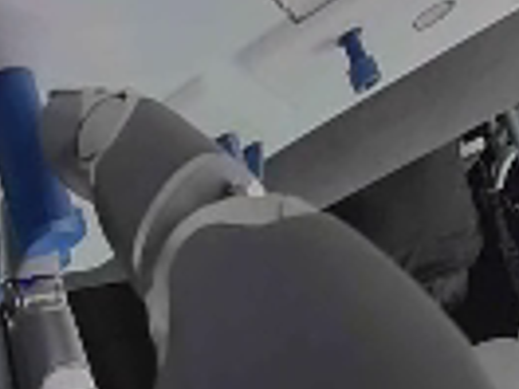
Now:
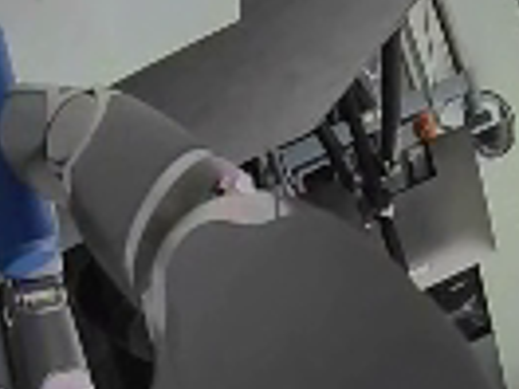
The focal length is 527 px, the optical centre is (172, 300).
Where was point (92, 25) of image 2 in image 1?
[479, 2]
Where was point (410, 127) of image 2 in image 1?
out of view
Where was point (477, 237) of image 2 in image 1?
out of view
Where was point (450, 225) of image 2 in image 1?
out of view
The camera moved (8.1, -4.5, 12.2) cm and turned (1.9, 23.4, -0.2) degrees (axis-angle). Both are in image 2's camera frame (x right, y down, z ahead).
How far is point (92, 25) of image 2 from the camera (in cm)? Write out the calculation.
Same point in image 1: (479, 2)
Lens distortion: too large to triangulate
Depth by eye: about 16.2 cm
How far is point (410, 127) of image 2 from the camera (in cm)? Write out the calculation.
Same point in image 1: out of view, so can't triangulate
Depth by eye: about 156.2 cm
